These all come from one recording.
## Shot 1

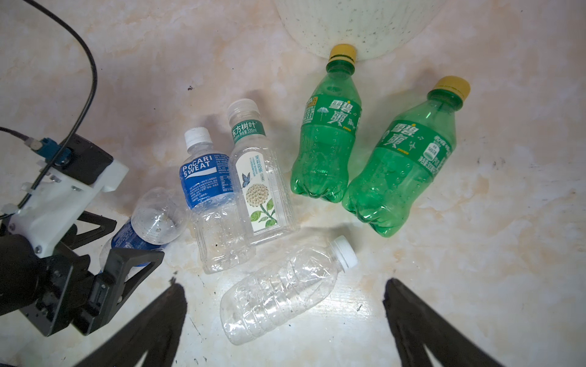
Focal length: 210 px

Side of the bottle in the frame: right.
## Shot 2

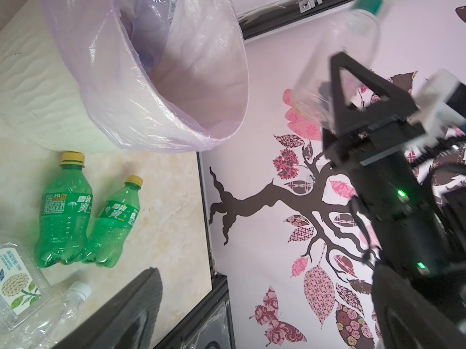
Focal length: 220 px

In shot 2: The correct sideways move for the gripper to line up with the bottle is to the left.
